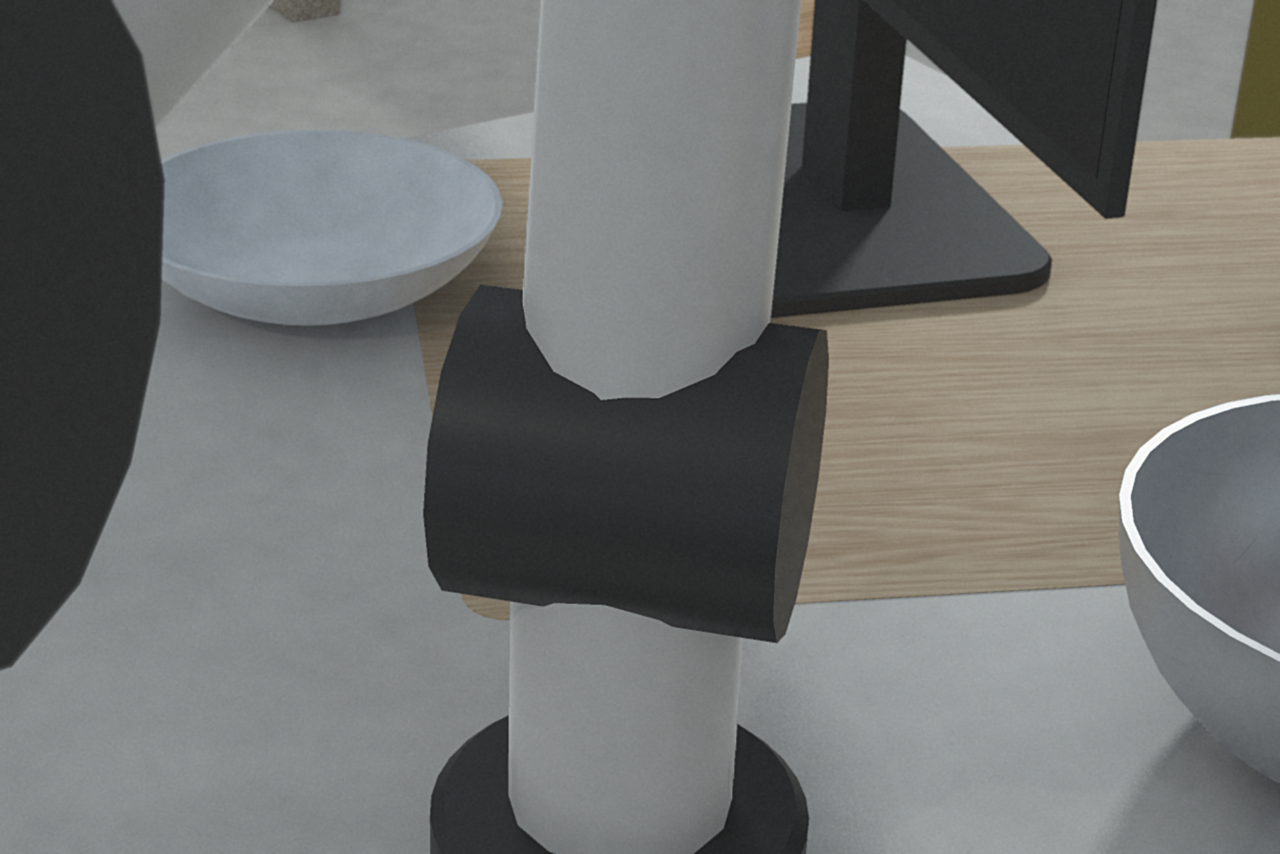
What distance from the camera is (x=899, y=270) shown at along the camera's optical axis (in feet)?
3.37

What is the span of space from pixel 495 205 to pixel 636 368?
0.45 m

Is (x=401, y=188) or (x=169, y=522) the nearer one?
(x=169, y=522)

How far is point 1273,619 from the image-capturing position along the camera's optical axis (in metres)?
0.79

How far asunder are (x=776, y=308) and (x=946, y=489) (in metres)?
0.15

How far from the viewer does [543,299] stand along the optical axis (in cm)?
57.0

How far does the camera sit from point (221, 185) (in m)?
1.05

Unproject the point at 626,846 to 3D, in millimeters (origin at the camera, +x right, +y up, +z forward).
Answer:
(-4, -114, 625)

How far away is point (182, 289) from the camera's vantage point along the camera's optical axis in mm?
951

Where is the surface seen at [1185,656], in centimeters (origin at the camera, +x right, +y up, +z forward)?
(16.1, -6.8, 68.4)

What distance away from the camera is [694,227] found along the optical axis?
1.809 feet

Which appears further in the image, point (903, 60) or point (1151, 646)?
point (903, 60)

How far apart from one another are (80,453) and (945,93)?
101.7cm

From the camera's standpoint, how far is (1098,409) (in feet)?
3.09

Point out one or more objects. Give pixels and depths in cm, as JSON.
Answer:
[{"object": "bowl", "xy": [320, 223], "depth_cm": 105.4}]

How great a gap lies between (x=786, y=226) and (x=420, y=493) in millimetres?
275

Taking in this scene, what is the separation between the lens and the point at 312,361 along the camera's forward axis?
3.127 feet

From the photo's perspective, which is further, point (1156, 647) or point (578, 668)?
point (1156, 647)
